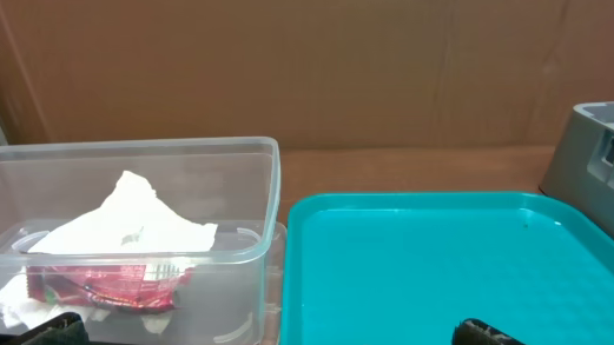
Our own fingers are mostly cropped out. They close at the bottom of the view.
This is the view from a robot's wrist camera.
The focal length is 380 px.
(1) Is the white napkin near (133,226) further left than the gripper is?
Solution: Yes
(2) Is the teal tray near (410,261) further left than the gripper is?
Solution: No
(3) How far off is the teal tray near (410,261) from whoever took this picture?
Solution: About 36.2 centimetres
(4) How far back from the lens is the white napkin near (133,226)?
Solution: About 35.5 centimetres
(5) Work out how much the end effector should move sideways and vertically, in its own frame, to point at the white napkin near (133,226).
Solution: Left by 12.9 centimetres and down by 10.7 centimetres
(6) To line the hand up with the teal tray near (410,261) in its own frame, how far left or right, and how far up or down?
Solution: Right by 13.0 centimetres and down by 14.1 centimetres
